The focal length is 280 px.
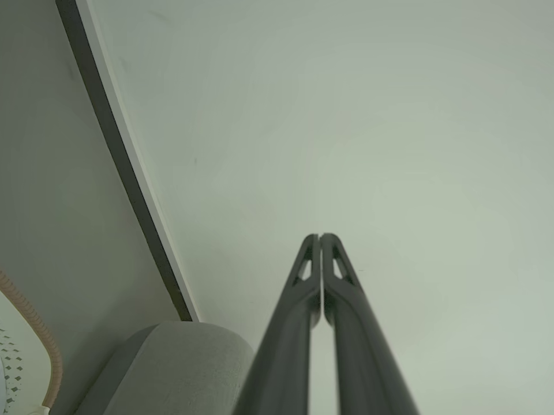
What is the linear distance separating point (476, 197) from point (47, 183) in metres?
0.90

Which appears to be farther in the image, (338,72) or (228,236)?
(228,236)

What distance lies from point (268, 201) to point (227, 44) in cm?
34.1

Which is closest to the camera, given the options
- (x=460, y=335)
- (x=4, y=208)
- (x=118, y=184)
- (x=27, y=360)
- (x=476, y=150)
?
(x=27, y=360)

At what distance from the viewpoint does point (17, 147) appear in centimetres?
50.1

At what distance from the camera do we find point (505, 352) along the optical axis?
873 mm

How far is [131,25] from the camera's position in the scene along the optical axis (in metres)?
0.57

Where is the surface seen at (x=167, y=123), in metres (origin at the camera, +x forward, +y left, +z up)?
(0.654, 0.234, 0.183)

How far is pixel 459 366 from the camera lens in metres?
0.94

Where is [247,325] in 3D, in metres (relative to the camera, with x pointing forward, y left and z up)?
(0.977, 0.100, -0.410)

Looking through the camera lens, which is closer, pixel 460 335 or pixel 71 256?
pixel 71 256

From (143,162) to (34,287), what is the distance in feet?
1.07

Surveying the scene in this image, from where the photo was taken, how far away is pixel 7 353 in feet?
1.29

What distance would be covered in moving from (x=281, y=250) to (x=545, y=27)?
0.73 metres

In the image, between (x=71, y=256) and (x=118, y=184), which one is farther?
(x=118, y=184)

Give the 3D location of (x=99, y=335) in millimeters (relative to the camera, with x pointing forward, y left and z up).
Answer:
(665, 397, -288)

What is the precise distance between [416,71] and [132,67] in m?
0.56

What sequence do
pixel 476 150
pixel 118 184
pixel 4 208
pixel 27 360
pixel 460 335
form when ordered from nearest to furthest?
pixel 27 360 → pixel 4 208 → pixel 476 150 → pixel 118 184 → pixel 460 335

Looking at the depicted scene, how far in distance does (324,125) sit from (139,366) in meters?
0.64

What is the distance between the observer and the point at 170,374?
0.58m

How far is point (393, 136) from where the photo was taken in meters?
0.59

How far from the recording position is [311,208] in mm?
704

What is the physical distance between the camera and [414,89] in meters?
0.54
